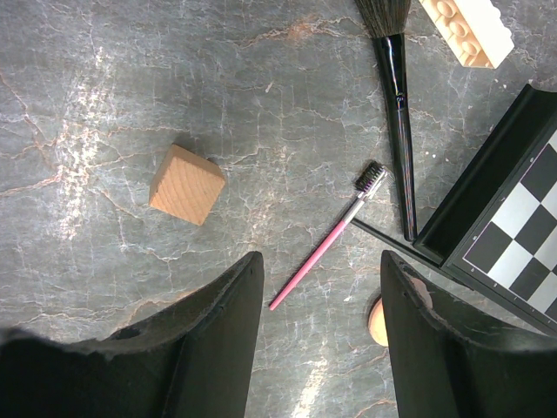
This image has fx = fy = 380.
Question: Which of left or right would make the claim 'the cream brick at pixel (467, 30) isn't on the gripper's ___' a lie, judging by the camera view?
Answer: right

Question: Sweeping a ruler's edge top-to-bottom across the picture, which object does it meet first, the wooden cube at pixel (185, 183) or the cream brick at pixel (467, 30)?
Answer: the cream brick

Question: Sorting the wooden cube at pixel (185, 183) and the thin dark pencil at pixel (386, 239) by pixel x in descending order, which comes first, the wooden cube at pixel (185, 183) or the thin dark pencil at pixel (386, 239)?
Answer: the thin dark pencil

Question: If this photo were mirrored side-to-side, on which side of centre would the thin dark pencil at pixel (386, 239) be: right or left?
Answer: left

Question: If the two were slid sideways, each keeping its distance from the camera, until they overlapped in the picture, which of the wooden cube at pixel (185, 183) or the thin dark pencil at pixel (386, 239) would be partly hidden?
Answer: the thin dark pencil

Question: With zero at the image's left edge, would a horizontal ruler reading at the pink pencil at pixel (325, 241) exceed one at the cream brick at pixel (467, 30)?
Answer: no

